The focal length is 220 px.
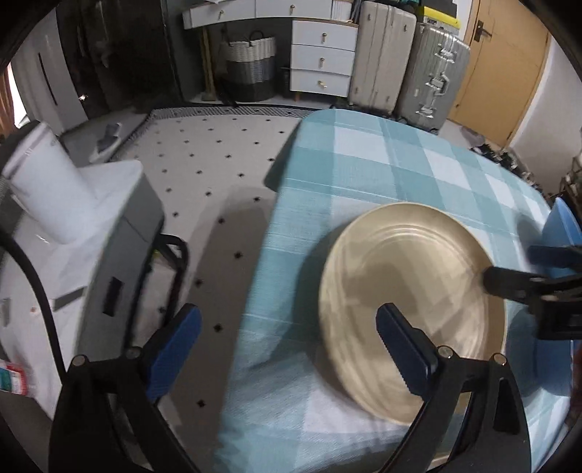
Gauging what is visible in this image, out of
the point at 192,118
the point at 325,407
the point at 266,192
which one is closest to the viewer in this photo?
the point at 325,407

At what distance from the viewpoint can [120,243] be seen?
0.341 metres

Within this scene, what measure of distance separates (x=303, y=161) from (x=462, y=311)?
0.779 ft

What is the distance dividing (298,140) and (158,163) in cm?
93.9

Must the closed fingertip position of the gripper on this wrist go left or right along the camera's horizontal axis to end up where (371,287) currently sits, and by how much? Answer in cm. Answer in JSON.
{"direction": "right", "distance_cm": 6.7}

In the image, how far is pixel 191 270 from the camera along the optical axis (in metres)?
0.641

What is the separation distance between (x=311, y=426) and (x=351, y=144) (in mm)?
317

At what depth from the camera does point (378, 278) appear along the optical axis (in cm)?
17.2

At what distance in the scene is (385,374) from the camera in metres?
0.133

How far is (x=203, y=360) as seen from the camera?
50.9cm

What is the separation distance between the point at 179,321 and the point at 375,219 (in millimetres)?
169

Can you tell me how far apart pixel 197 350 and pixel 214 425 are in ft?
0.724

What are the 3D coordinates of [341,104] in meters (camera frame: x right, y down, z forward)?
(0.321, -0.841, 1.156)

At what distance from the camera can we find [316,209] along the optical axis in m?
0.216

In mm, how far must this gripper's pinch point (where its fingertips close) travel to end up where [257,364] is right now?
61

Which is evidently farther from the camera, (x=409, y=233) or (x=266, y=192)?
(x=266, y=192)

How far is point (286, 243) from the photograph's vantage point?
0.196 meters

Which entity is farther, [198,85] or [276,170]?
[198,85]

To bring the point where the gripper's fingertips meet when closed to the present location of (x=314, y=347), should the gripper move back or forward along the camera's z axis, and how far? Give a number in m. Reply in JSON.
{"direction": "forward", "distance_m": 0.022}

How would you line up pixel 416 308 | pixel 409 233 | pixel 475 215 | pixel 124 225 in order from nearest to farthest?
pixel 416 308, pixel 409 233, pixel 475 215, pixel 124 225

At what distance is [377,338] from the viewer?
0.149m

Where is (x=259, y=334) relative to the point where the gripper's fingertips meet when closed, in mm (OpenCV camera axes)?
(-21, 35, 26)

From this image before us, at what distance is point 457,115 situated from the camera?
126.7 cm

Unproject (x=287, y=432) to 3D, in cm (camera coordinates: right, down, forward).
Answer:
(-0.1, 13.7, 11.8)

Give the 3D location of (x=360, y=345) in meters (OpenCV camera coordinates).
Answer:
(0.052, 0.075, 0.144)

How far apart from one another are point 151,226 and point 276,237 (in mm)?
393
